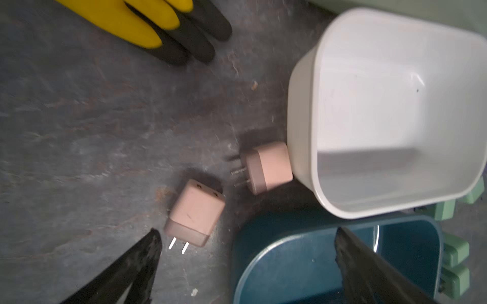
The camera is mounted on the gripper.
The pinkish-tan plug near (x=266, y=164) on the left side of the tool?
a. No
b. Yes
a. No
In which direction and by how much should the end effector translate sideways to align with the white storage box near (x=388, y=100)?
a. left 7.6 in
b. right 7.6 in
b. right 7.6 in
Is the dark teal storage box near (x=284, y=268) found on the right side of the jaws from the camera's view?
a. No
b. Yes
b. Yes
Relative to the claw's center line in the wrist camera, how far up or down is the white storage box near (x=388, y=100)?
a. up 1.5 in
b. down 1.5 in
a. up 1.5 in
